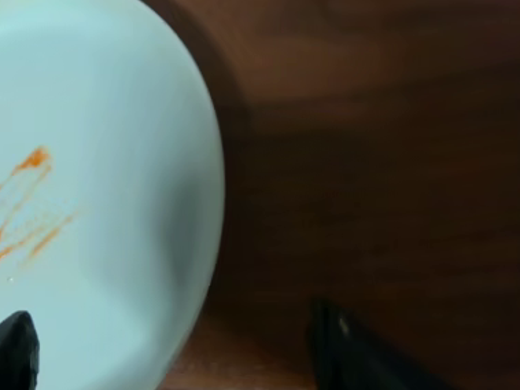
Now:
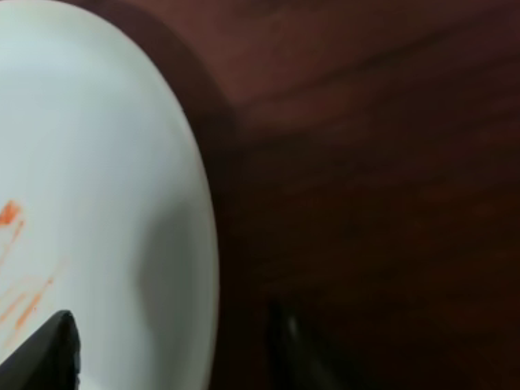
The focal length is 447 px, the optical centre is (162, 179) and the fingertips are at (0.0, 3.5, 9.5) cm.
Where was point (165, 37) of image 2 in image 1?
[200, 36]
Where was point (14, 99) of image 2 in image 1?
[54, 60]
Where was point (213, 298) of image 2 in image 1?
[213, 253]
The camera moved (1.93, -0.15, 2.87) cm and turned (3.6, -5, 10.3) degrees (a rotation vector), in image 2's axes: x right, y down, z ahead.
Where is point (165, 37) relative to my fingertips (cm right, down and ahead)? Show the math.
In image 1: (200, 36)
Lens distortion: small
Corrected for the turn = (200, 36) rotated by (-3.6, 5, -10.3) degrees = (215, 57)
Shift in x = 215 - 165 = 50 px
Pixels from centre = 215 - 162 = 53 px
Depth = (focal length · move right - pixels from centre · move ahead) / shift = (447 · 1.93 - 53 · 2.87) / 50 = (862.71 - 152.11) / 50 = 710.6 / 50 = 14.2 cm
Right of the camera = (x - centre x) · depth / focal length = (165 - 162) · 14.2 / 447 = 0.1 cm
Down from the camera = (y - centre y) · depth / focal length = (37 - 179) · 14.2 / 447 = -4.5 cm
Offset = (right, down, depth) - fingertips = (0.1, -4.5, 14.2) - (0.0, 3.5, 9.5) = (0.1, -8.0, 4.7) cm
Is that point where the fingertips would close? no
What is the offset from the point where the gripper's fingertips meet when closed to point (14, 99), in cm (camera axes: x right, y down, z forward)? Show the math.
In image 1: (54, 60)
Lens distortion: small
Corrected for the turn = (54, 60) rotated by (-3.6, 5, -10.3) degrees = (79, 108)
Shift in x = 79 - 14 = 65 px
Pixels from centre = 79 - 162 = -83 px
Depth = (focal length · move right - pixels from centre · move ahead) / shift = (447 · 1.93 - (-83) · 2.87) / 65 = (862.71 - (-238.21)) / 65 = 1100.92 / 65 = 16.9 cm
Right of the camera = (x - centre x) · depth / focal length = (14 - 162) · 16.9 / 447 = -5.6 cm
Down from the camera = (y - centre y) · depth / focal length = (99 - 179) · 16.9 / 447 = -3.0 cm
Offset = (right, down, depth) - fingertips = (-5.6, -3.0, 16.9) - (0.0, 3.5, 9.5) = (-5.6, -6.5, 7.4) cm
Is that point where the fingertips would close? no
